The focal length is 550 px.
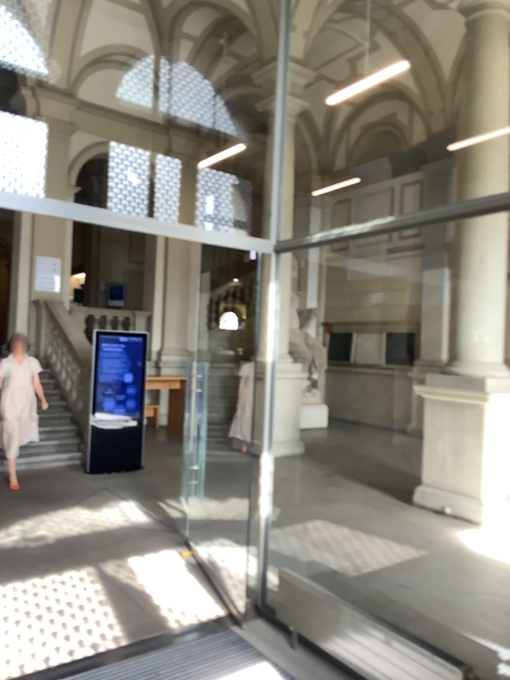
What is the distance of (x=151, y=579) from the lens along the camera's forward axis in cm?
383

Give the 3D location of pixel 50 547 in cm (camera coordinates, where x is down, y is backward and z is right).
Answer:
(167, -430, -158)

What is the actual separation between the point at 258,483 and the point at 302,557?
121cm

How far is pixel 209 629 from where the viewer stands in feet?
10.6

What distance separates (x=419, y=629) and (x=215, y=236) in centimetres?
268

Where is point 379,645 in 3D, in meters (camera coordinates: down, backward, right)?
(1.42, -2.52, 0.57)

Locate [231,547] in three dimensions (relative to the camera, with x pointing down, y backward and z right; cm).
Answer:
(175, -452, -19)

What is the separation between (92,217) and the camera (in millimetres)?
2893

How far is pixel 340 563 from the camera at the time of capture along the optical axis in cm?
429

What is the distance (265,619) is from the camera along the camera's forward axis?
3.39m

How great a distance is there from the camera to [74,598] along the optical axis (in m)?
3.51

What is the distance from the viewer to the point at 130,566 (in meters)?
4.03

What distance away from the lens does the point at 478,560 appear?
441cm

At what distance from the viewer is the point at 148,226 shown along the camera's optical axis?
125 inches
